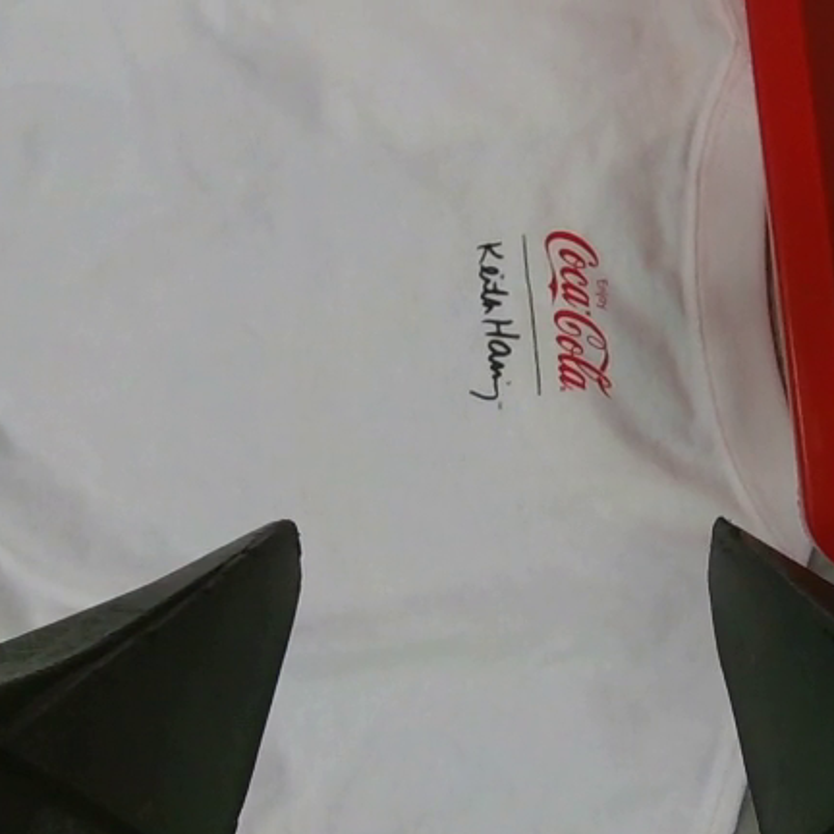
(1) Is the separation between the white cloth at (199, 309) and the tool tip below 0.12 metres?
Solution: no
